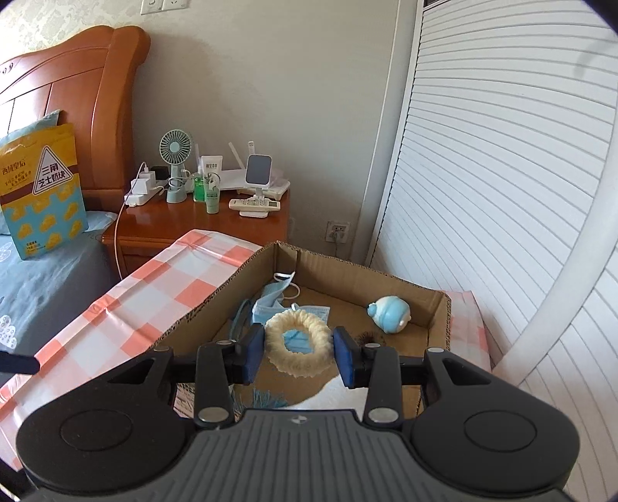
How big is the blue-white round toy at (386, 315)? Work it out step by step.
True span ~ 4.4 cm
Endpoints: (377, 325), (402, 300)
Apparent span = sqrt((402 - 377)**2 + (325 - 300)**2) = 35 px
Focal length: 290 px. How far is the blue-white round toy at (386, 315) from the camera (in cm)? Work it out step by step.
Distance from the camera = focal length * true span / apparent span = 290 * 4.4 / 35 = 36.5 cm
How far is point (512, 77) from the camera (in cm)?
30.7
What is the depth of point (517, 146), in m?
0.334
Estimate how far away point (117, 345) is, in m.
0.306
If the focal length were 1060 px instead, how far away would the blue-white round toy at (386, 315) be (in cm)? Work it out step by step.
Distance from the camera = focal length * true span / apparent span = 1060 * 4.4 / 35 = 133.3 cm
